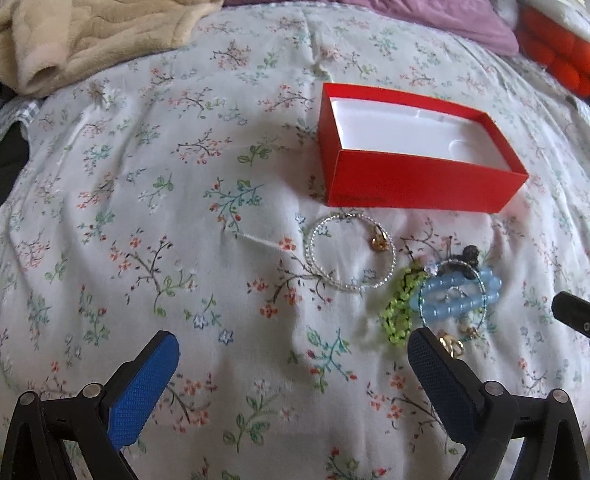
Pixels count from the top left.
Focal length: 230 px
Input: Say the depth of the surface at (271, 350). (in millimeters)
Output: 152 millimeters
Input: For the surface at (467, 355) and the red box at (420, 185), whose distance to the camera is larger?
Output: the red box at (420, 185)
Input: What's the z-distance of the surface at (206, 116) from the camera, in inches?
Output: 9.9 inches
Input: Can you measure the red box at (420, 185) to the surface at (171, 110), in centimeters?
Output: 27.4 centimeters
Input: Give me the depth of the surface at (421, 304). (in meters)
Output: 0.171 meters
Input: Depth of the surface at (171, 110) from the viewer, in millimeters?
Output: 261 millimeters
